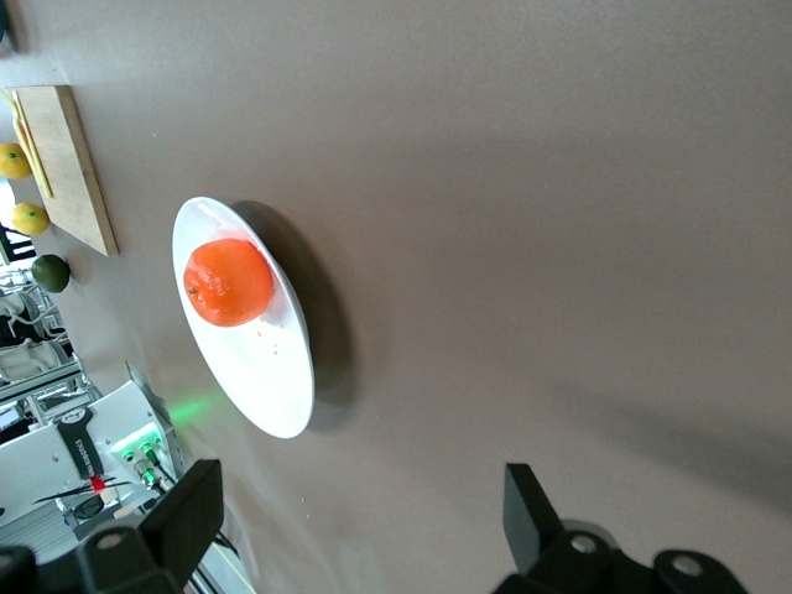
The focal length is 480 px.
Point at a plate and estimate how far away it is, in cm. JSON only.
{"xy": [260, 364], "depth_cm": 47.4}
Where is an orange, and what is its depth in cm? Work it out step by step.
Location: (227, 272)
Endpoints: (214, 241), (242, 324)
Size in pixels = √((242 - 214)² + (324 - 241)²) = 88 px
True size ≈ 7.0 cm
Depth = focal length × true size / size in pixels = 480 × 7.0 / 88 = 38.2 cm
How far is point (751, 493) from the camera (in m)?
0.195
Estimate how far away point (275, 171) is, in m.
0.357
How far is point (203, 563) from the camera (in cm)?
107.9
